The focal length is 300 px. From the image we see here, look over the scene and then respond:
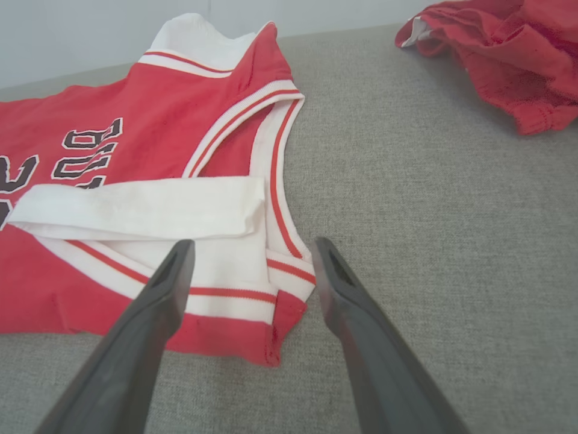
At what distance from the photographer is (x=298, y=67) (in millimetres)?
281

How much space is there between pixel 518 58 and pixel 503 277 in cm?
11.5

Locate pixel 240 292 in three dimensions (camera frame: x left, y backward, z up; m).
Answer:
(0.023, -0.138, -0.036)

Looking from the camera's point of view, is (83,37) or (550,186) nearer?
(550,186)

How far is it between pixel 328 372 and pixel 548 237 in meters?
0.127

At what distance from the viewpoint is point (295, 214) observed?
6.78 inches

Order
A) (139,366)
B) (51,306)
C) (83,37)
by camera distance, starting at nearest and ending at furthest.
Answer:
(139,366) < (51,306) < (83,37)

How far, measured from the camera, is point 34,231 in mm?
156

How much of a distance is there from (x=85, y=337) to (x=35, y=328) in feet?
0.102

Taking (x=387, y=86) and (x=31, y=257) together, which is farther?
(x=387, y=86)

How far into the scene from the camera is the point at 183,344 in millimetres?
128

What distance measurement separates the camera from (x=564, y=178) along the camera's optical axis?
17.1 centimetres

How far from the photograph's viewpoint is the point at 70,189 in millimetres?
161

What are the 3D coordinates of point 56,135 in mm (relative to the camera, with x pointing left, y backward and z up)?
(210, -252, 75)

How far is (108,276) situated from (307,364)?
0.113m

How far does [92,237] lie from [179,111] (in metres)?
0.122

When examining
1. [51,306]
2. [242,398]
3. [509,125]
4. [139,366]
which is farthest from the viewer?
[509,125]

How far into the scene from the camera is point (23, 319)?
0.145 meters

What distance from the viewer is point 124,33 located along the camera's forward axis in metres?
0.489

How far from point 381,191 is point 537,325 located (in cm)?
9.4

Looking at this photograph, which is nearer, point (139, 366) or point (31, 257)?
point (139, 366)

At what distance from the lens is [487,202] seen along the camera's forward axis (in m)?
0.165

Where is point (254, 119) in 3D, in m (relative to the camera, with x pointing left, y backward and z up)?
(0.026, -0.227, 0.073)
